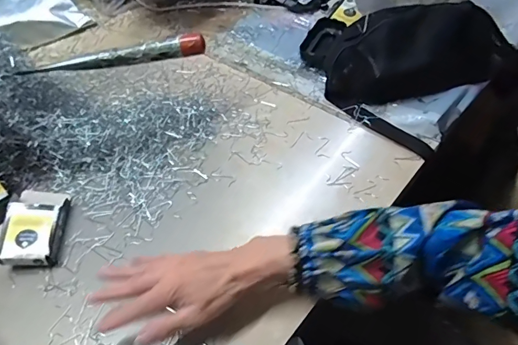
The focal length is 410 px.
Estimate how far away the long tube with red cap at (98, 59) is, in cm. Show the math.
Opposite edges: (14, 73), (205, 42)
Actual size ≈ 24.4 cm
Size in pixels = √((205 - 14)² + (73 - 42)²) = 193 px
Depth = focal length · actual size / size in pixels = 410 · 24.4 / 193 = 51.8 cm
